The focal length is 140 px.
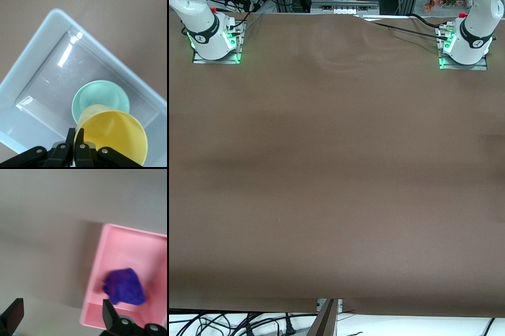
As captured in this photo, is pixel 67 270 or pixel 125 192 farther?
pixel 67 270

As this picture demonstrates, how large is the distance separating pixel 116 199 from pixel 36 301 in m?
0.461

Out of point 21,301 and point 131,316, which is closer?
point 21,301

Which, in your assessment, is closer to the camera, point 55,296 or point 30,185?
point 30,185

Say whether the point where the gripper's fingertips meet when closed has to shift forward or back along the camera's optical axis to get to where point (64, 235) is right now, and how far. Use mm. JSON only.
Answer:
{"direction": "forward", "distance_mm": 268}

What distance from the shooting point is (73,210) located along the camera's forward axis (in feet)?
1.328

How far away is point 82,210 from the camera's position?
1.330 ft

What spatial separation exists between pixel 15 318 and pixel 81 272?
355mm

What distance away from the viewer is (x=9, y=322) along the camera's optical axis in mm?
112

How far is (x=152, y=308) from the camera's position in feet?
1.562

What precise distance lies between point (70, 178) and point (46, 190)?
0.077 m

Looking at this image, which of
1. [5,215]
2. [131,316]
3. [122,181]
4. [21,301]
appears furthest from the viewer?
[131,316]

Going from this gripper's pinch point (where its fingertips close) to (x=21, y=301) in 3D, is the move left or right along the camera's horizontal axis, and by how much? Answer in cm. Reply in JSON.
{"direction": "left", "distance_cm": 4.4}

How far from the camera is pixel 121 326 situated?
0.101m

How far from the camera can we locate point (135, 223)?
41.8 centimetres

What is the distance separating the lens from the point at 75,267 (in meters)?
0.467

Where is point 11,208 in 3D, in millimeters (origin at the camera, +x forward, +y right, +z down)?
(400, -224, -137)

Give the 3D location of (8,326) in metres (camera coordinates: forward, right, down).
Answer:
(0.110, -0.065, 0.063)

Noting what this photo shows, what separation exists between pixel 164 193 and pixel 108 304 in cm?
39.1

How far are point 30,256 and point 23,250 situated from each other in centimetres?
3.2

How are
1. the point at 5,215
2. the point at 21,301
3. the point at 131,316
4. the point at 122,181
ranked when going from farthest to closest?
1. the point at 131,316
2. the point at 5,215
3. the point at 122,181
4. the point at 21,301

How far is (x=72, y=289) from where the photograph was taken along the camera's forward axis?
0.497 m

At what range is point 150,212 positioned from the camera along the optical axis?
0.407 m

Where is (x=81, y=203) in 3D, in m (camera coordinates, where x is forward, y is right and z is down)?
(0.399, -0.005, -0.145)

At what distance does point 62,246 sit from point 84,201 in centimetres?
15.4

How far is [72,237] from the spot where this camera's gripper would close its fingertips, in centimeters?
29.1

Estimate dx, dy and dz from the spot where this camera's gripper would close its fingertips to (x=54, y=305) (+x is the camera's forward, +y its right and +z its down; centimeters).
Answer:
(36.1, -9.2, 15.0)
